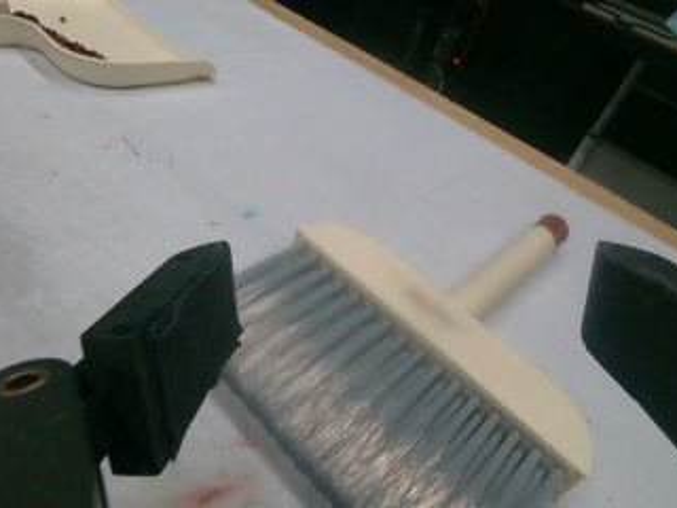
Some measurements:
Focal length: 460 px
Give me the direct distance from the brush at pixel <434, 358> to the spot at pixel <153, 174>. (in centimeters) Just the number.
18.7

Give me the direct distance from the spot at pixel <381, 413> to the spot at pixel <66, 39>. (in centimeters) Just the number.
36.3

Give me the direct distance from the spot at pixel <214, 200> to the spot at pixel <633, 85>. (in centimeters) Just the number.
153.4

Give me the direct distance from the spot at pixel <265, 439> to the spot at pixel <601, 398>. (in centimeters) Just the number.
16.7

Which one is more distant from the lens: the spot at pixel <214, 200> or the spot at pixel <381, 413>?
spot at pixel <214, 200>

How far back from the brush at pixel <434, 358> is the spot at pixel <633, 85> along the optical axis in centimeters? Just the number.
115.3

